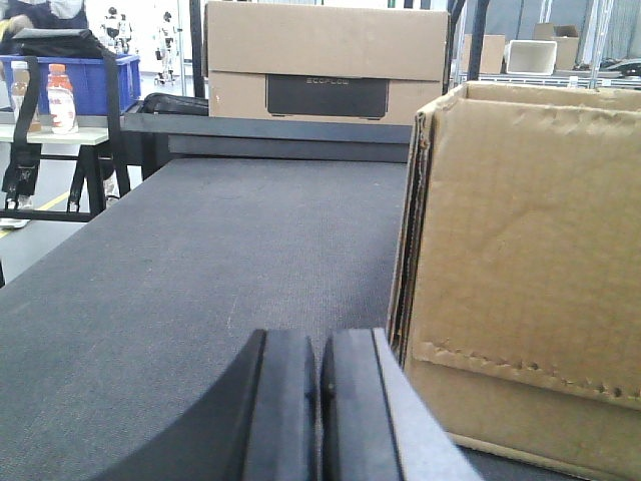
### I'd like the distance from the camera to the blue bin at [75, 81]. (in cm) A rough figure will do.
The camera is 161 centimetres from the blue bin at [75, 81].

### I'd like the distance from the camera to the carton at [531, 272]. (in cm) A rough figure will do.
The camera is 25 centimetres from the carton at [531, 272].

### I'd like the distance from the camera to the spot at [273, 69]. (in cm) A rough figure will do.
The camera is 105 centimetres from the spot at [273, 69].

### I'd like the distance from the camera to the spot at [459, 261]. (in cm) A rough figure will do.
The camera is 26 centimetres from the spot at [459, 261].

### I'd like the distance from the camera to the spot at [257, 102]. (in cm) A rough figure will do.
The camera is 107 centimetres from the spot at [257, 102].

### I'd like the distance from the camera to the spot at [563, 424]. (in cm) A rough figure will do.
The camera is 27 centimetres from the spot at [563, 424].

